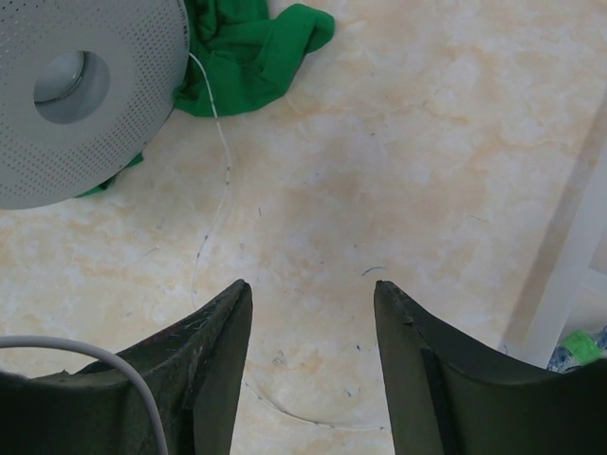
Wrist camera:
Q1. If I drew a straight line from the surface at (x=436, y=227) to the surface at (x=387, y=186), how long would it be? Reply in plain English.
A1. A straight line from the surface at (x=436, y=227) to the surface at (x=387, y=186) would be 5.0 centimeters long.

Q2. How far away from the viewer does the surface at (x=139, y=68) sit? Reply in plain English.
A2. Along the camera's viewing axis, the surface at (x=139, y=68) is 31.0 centimeters out.

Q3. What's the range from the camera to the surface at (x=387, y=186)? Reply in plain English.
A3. In this image, the depth of the surface at (x=387, y=186) is roughly 31.8 centimeters.

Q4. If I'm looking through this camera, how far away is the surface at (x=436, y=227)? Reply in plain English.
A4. The photo places the surface at (x=436, y=227) at a depth of 30.3 centimeters.

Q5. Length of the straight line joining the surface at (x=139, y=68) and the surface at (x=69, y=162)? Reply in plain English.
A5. Measured point to point, the surface at (x=139, y=68) and the surface at (x=69, y=162) are 8.7 centimeters apart.

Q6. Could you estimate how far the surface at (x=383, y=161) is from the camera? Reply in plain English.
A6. The range from the camera to the surface at (x=383, y=161) is 32.2 centimeters.

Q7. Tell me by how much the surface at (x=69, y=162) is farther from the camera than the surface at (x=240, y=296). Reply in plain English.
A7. Behind the surface at (x=240, y=296), at a greater camera distance, sits the surface at (x=69, y=162), by 18.6 centimeters.

